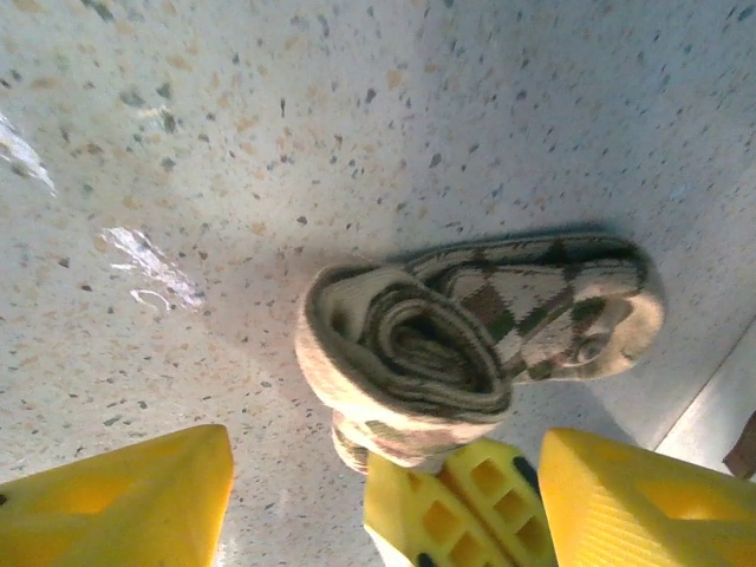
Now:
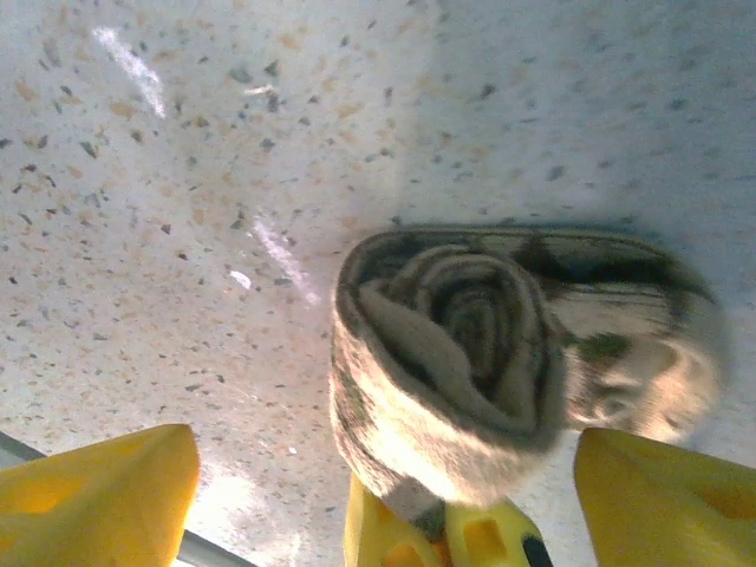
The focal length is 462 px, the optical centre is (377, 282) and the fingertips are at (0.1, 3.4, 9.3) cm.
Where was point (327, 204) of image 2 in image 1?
[235, 214]
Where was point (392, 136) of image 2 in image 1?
[290, 143]
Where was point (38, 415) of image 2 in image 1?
out of view
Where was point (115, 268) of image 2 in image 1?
[6, 314]
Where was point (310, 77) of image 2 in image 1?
[204, 95]
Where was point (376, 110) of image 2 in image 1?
[272, 121]
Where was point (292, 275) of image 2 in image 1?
[207, 288]
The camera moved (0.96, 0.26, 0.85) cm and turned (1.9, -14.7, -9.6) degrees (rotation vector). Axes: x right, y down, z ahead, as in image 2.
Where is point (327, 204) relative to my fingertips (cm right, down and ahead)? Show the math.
Same point in image 1: (235, 214)
Lens distortion: small
With the camera's turn undone = (235, 214) rotated by (-1.9, 14.7, 9.6) degrees = (369, 220)
Shift in x = 369 - 327 = 42 px
Pixels from centre = 369 - 377 = -8 px
Depth = (focal length * move right - pixels from centre * move ahead) / shift = (462 * 0.96 - (-8) * 0.85) / 42 = (443.52 - (-6.8)) / 42 = 450.32 / 42 = 10.7 cm
Right of the camera = (x - centre x) * depth / focal length = (327 - 377) * 10.7 / 462 = -1.2 cm
Down from the camera = (y - centre y) * depth / focal length = (204 - 282) * 10.7 / 462 = -1.8 cm
From the fingertips = (right, down, depth) - fingertips = (-1.2, -1.8, 10.7) - (0.1, 3.4, 9.3) = (-1.3, -5.2, 1.4) cm
Between the fingers? no
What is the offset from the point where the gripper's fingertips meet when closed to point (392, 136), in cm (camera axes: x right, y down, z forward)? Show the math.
Same point in image 1: (290, 143)
Lens distortion: small
With the camera's turn undone = (290, 143) rotated by (-1.9, 14.7, 9.6) degrees = (432, 158)
Shift in x = 432 - 392 = 40 px
Pixels from centre = 432 - 377 = 55 px
Depth = (focal length * move right - pixels from centre * move ahead) / shift = (462 * 0.96 - 55 * 0.85) / 40 = (443.52 - 46.75) / 40 = 396.77 / 40 = 9.9 cm
Right of the camera = (x - centre x) * depth / focal length = (392 - 377) * 9.9 / 462 = 0.3 cm
Down from the camera = (y - centre y) * depth / focal length = (136 - 282) * 9.9 / 462 = -3.1 cm
From the fingertips = (right, down, depth) - fingertips = (0.3, -3.1, 9.9) - (0.1, 3.4, 9.3) = (0.2, -6.5, 0.6) cm
Between the fingers? no
